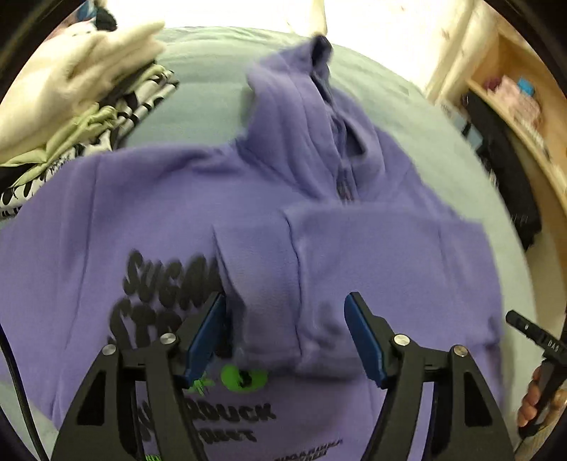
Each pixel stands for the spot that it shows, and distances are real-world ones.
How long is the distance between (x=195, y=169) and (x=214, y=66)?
28.2 cm

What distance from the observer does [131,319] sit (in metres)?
0.107

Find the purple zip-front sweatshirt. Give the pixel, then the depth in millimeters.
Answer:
(141, 213), 140 millimeters

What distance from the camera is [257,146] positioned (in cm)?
17.8

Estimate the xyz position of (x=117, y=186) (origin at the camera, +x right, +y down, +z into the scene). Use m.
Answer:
(-0.129, -0.042, 0.131)

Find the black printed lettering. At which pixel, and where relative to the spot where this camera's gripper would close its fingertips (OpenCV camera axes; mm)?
(166, 294), offset (-73, -1, -9)

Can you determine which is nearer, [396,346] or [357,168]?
[396,346]

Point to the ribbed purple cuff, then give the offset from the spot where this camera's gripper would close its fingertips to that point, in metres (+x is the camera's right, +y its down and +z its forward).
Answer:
(258,291), offset (-0.013, -0.006, -0.009)

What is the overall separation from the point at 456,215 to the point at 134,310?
1.327 feet

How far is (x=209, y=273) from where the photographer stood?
13.5cm

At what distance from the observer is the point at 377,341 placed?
0.073 metres

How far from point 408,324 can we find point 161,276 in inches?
7.72

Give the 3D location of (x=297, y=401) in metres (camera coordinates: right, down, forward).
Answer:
(0.009, 0.103, 0.112)

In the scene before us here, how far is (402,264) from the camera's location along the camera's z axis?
0.176 meters

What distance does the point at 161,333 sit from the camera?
0.110 meters

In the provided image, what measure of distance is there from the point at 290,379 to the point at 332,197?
150 mm

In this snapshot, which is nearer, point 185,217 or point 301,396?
point 301,396

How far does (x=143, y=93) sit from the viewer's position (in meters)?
0.204

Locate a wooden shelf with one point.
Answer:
[525,106]

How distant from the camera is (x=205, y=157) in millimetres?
171
